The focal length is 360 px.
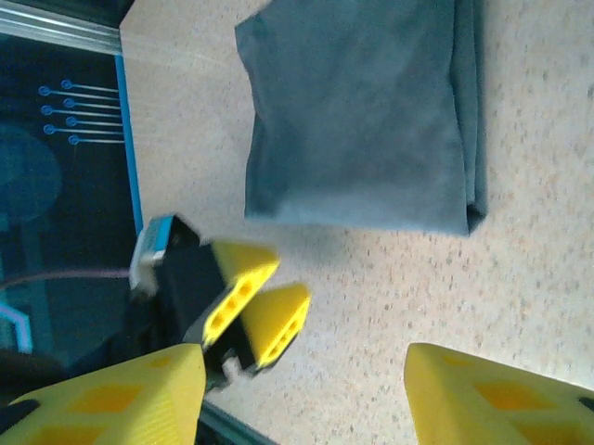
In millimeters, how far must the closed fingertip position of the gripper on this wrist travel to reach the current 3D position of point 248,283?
122

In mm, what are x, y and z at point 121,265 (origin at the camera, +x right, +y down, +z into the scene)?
(-377, 84, 769)

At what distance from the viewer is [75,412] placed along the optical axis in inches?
2.43

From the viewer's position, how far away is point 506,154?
22.7 cm

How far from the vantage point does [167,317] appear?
20.9 cm

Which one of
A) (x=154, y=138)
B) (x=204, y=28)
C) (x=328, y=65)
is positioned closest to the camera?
(x=328, y=65)

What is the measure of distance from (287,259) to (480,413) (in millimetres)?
342

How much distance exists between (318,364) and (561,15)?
34.0cm

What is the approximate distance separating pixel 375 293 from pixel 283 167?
14.0 centimetres

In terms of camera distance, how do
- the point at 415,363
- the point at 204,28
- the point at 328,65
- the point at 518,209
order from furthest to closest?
the point at 204,28
the point at 328,65
the point at 518,209
the point at 415,363

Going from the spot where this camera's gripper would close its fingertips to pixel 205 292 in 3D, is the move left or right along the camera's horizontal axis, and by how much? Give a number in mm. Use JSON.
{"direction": "left", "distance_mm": 52}

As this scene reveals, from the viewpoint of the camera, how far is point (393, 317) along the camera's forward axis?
302 mm

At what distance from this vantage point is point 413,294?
0.286m

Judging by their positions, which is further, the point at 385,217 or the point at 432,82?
the point at 385,217

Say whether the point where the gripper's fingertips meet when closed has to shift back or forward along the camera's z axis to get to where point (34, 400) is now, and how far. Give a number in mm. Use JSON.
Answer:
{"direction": "back", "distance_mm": 29}

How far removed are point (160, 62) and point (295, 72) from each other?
0.373 m

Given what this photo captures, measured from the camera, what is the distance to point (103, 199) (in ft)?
2.464

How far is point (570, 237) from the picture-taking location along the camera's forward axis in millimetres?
207

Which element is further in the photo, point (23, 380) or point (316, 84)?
point (316, 84)

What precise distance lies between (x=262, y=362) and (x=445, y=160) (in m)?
0.185

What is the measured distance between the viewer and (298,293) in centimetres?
27.5

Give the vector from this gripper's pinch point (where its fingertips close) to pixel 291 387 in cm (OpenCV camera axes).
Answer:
(-0.9, 15.0, 32.2)

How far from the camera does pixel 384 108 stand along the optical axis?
0.822ft

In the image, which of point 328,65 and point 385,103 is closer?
point 385,103

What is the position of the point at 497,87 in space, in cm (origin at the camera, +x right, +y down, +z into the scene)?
(12.6, -8.8, 22.7)

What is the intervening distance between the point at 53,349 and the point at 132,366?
771 mm

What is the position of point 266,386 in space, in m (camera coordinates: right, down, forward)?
(-0.039, 0.200, 0.452)
